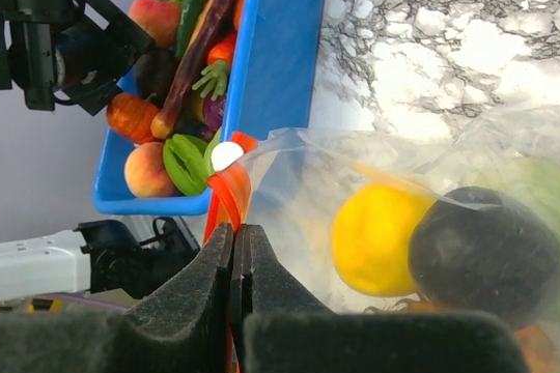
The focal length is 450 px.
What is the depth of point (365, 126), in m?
0.447
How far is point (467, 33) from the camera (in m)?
0.386
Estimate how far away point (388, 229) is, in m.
0.241
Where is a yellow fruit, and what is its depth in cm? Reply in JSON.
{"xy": [381, 213], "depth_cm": 24.6}
